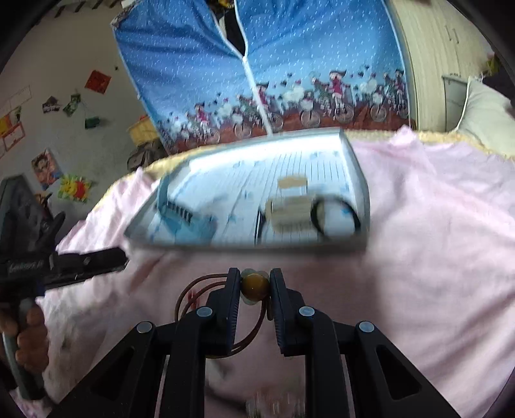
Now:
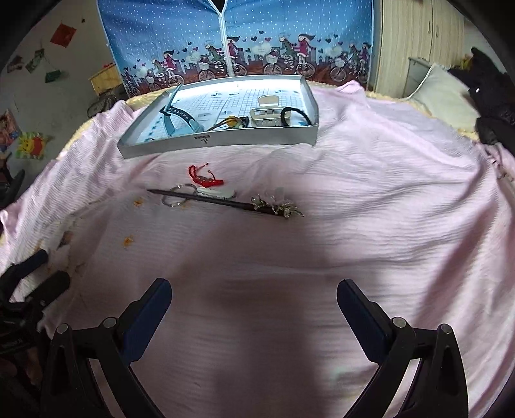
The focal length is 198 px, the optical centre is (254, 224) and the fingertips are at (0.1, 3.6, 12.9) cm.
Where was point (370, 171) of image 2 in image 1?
[441, 297]
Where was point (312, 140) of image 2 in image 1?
[358, 246]
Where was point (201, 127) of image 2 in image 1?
[213, 219]
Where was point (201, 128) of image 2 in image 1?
[213, 222]
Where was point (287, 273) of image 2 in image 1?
out of view
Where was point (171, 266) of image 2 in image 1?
out of view
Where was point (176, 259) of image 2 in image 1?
out of view
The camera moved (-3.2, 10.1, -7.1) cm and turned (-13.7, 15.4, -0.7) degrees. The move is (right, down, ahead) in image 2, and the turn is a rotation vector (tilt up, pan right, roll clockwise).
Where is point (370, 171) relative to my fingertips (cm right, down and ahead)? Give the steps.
In image 1: (441, 297)
Lens distortion: too large to triangulate
Depth ≈ 21.7 cm
Right of the camera ≈ 15.0 cm
Down from the camera ≈ -6.8 cm
From the fingertips = (right, down, depth) - fingertips = (15.0, -6.8, 21.7) - (0.1, 3.6, 12.9) = (14.9, -10.4, 8.8) cm
If I closed now, would that point be between the fingertips? no
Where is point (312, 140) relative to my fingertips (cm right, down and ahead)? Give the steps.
In image 1: (358, 246)
Lens distortion: too large to triangulate
Depth ≈ 25.1 cm
Right of the camera ≈ 8.0 cm
Down from the camera ≈ -11.8 cm
From the fingertips = (right, down, depth) - fingertips = (8.0, -11.8, 25.1) - (0.1, 3.6, 12.9) = (7.9, -15.4, 12.2) cm
If I closed now, would that point be between the fingertips? no
